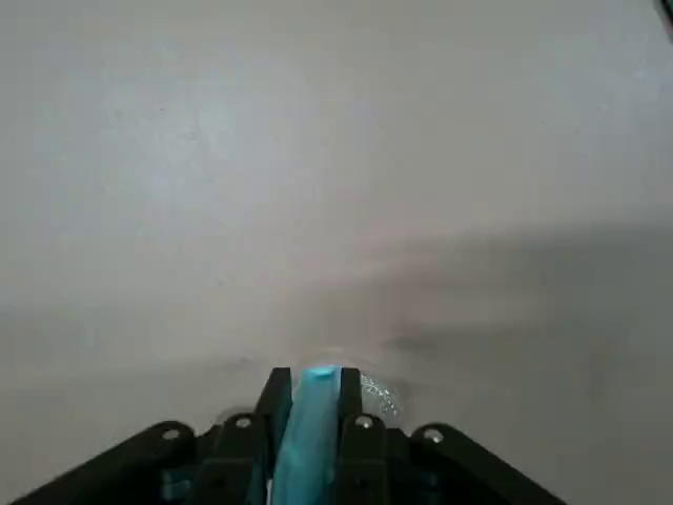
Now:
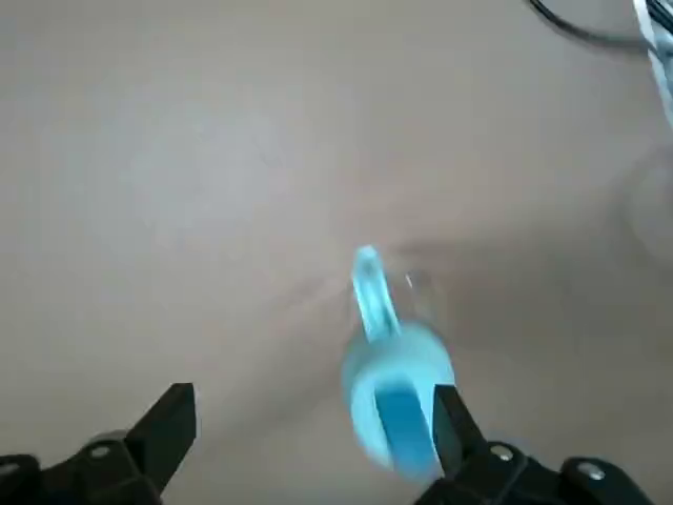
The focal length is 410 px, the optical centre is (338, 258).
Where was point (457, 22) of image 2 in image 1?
[543, 25]
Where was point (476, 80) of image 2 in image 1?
[552, 120]
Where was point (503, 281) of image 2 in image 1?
[522, 420]
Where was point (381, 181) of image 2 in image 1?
[376, 239]
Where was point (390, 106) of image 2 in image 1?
[413, 131]
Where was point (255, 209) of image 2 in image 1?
[180, 240]
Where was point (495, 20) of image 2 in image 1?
[602, 34]
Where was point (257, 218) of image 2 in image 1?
[181, 253]
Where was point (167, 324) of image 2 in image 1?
[24, 376]
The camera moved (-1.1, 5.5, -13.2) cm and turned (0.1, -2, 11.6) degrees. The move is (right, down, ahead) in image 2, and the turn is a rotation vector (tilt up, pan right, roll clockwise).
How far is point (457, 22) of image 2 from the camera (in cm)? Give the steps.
In image 1: (543, 25)
Lens distortion: small
Without the rotation = (543, 25) rotated by (-0.1, 2, -11.6) degrees = (509, -16)
Parallax in x = 509 - 457 = 52 px
Pixels from centre = 509 - 338 = 171 px
Depth = (focal length · move right - pixels from centre · move ahead) / parallax = (410 · (-1.1) - 171 · (-13.2)) / 52 = (-451 - (-2257.2)) / 52 = 1806.2 / 52 = 34.7 cm
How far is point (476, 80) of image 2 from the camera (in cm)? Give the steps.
In image 1: (552, 120)
Lens distortion: small
Without the rotation = (552, 120) rotated by (-0.1, 2, -11.6) degrees = (537, 76)
Parallax in x = 537 - 476 = 61 px
Pixels from centre = 537 - 338 = 199 px
Depth = (focal length · move right - pixels from centre · move ahead) / parallax = (410 · (-1.1) - 199 · (-13.2)) / 61 = (-451 - (-2626.8)) / 61 = 2175.8 / 61 = 35.7 cm
